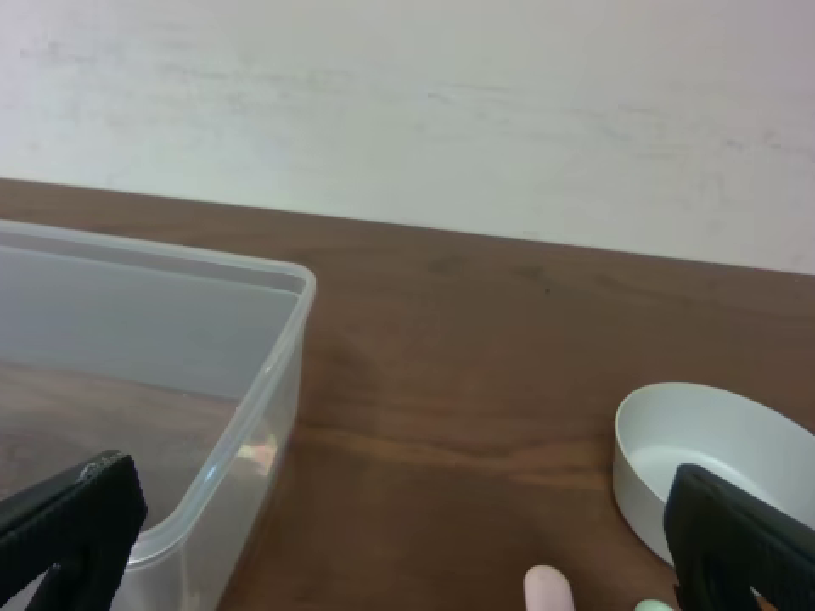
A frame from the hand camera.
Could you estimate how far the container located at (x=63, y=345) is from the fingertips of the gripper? Around 13.2 in to the container located at (x=63, y=345).
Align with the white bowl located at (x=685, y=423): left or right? Right, as far as I can tell.
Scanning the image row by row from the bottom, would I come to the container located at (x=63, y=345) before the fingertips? No.
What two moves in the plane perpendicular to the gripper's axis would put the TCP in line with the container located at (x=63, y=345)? To line the gripper up with the container located at (x=63, y=345) in its own frame, it should move 8.5 in to the left and 3.9 in down.
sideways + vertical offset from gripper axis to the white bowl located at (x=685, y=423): Shift 7.0 in to the right and 5.4 in down.
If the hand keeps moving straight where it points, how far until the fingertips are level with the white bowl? Estimated 8.1 in.
